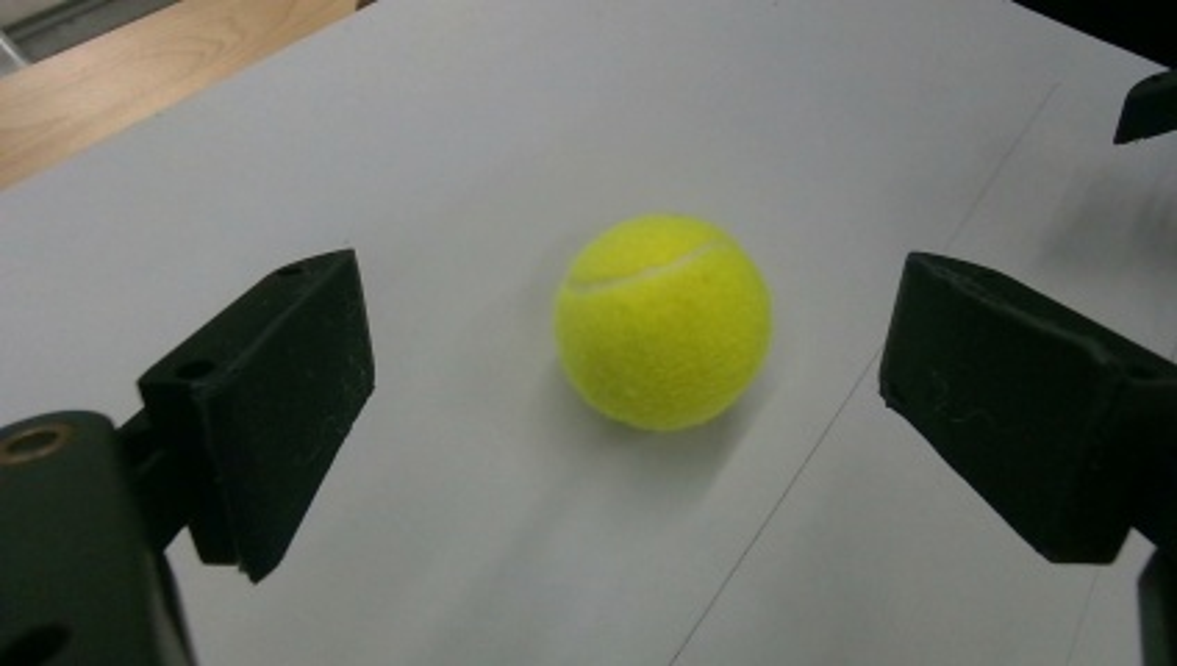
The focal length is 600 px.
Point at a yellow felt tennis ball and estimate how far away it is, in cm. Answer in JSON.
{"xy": [664, 309], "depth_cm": 16.1}
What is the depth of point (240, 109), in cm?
26.9
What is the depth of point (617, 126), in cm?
28.1
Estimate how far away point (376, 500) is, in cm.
18.8
